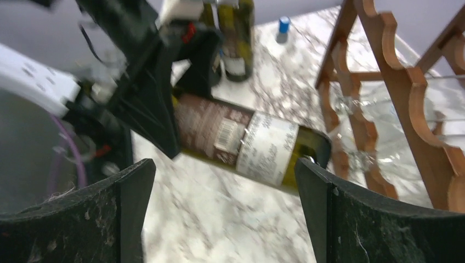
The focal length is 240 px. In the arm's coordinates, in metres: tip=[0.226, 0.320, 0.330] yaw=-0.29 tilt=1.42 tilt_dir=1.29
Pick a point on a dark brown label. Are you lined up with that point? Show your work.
Dark brown label: pixel (212, 123)
Going straight down, the gripper lands at: (237, 237)
Error right in the image ≈ -0.018 m
Error up in the image ≈ 0.069 m
Image right, in the arm's axes = (cos(yaw), sin(yaw)) = (cos(-0.29), sin(-0.29)) = (0.958, -0.286)
Image up, in the arm's axes = (-sin(yaw), cos(yaw)) = (0.286, 0.958)
Move = error right × image right + error up × image up = -0.018 × (0.958, -0.286) + 0.069 × (0.286, 0.958) = (0.002, 0.071) m
Target = tip + move = (0.226, 0.320) + (0.002, 0.071) = (0.228, 0.391) m
Length of the move = √(0.002² + 0.071²) = 0.071 m
Lined up (within 0.02 m)? 0.071 ≥ 0.02, so no
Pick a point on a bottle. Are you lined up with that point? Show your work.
Bottle: pixel (247, 142)
Going straight down, the gripper lands at: (237, 237)
Error right in the image ≈ 0.016 m
Error up in the image ≈ 0.049 m
Image right, in the arm's axes = (cos(yaw), sin(yaw)) = (cos(-0.29), sin(-0.29)) = (0.958, -0.286)
Image up, in the arm's axes = (-sin(yaw), cos(yaw)) = (0.286, 0.958)
Move = error right × image right + error up × image up = 0.016 × (0.958, -0.286) + 0.049 × (0.286, 0.958) = (0.029, 0.042) m
Target = tip + move = (0.226, 0.320) + (0.029, 0.042) = (0.255, 0.362) m
Length of the move = √(0.029² + 0.042²) = 0.051 m
Lined up (within 0.02 m)? 0.051 ≥ 0.02, so no
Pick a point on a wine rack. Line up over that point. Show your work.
Wine rack: pixel (440, 159)
Going straight down, the gripper lands at: (237, 237)
Error right in the image ≈ 0.183 m
Error up in the image ≈ 0.025 m
Image right, in the arm's axes = (cos(yaw), sin(yaw)) = (cos(-0.29), sin(-0.29)) = (0.958, -0.286)
Image up, in the arm's axes = (-sin(yaw), cos(yaw)) = (0.286, 0.958)
Move = error right × image right + error up × image up = 0.183 × (0.958, -0.286) + 0.025 × (0.286, 0.958) = (0.182, -0.028) m
Target = tip + move = (0.226, 0.320) + (0.182, -0.028) = (0.408, 0.292) m
Length of the move = √(0.182² + (-0.028)²) = 0.184 m
Lined up already (within 0.02 m)? 0.184 ≥ 0.02, so no
